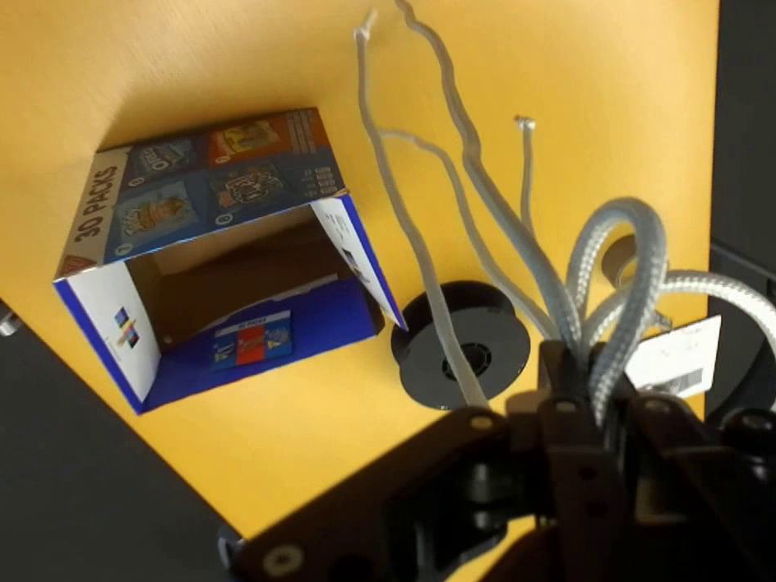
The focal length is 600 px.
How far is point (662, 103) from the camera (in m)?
0.775
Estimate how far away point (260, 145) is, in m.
0.585
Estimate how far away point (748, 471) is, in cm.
9.8
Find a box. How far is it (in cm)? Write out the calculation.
Position in the image: (219, 181)
Endpoints: (64, 301), (354, 205)
Apparent size = √((354 − 64)² + (301 − 205)²) = 305 px
Physical size ≈ 24.7 cm
Distance = focal length × physical size / apparent size = 600 × 24.7 / 305 = 48.6 cm
